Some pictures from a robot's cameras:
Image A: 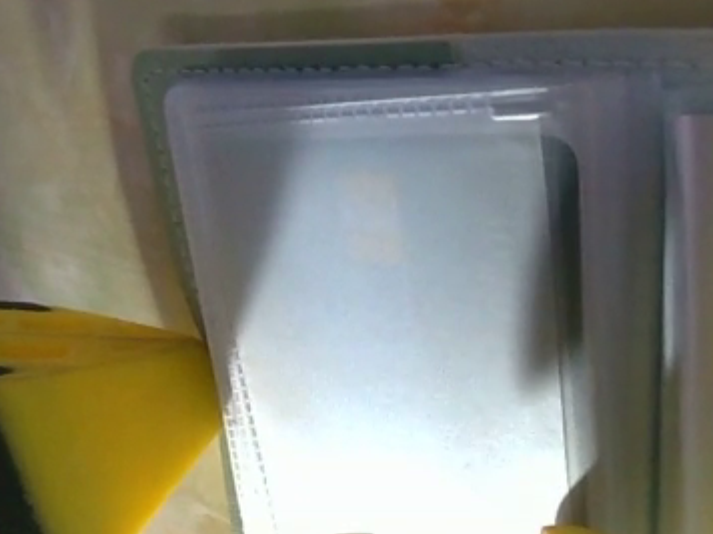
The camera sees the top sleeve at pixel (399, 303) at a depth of 4.3 inches.
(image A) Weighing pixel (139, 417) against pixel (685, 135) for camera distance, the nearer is pixel (685, 135).
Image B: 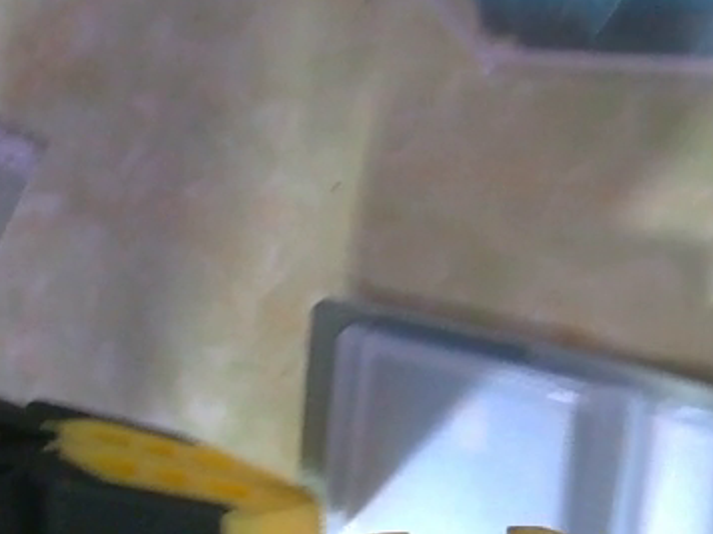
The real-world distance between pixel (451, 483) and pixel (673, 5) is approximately 4.2 inches.
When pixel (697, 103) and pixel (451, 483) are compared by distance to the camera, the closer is pixel (697, 103).
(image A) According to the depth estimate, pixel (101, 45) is 5.5 inches from the camera.
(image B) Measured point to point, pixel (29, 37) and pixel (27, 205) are 2.3 inches apart.
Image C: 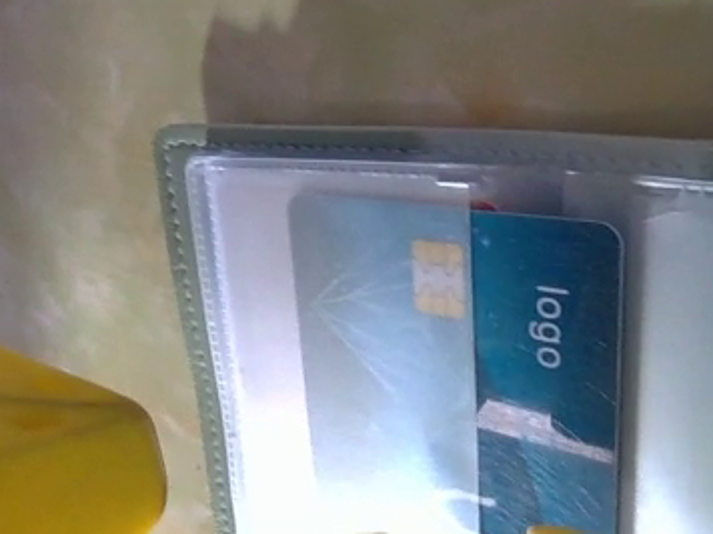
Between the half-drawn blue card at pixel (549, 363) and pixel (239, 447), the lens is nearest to the half-drawn blue card at pixel (549, 363).
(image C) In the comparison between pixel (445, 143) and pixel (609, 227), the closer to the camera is pixel (609, 227).
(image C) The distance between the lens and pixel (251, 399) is 5.7 inches.
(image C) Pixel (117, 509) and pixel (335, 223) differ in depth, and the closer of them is pixel (117, 509).
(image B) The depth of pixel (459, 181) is 7.0 inches.
